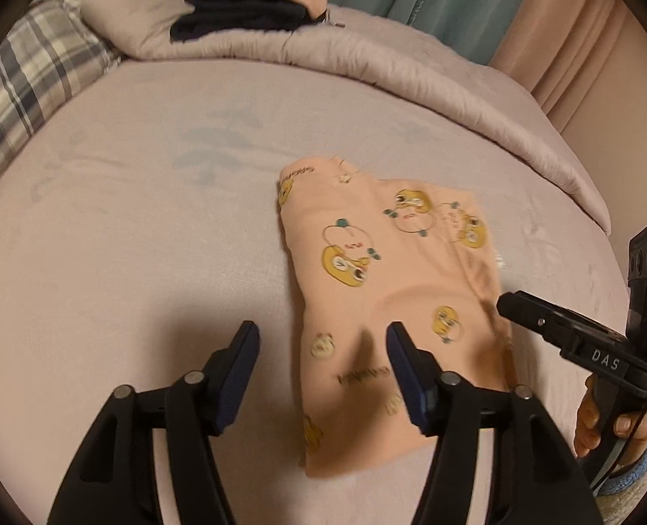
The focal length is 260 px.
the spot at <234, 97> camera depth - 29.0 cm
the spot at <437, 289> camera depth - 17.0 cm
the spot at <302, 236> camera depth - 16.7 cm
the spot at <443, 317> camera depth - 16.1 cm
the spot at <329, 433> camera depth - 11.6 cm
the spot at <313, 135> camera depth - 27.4 cm
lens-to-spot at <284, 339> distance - 16.2 cm
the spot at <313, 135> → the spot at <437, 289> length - 21.2 cm
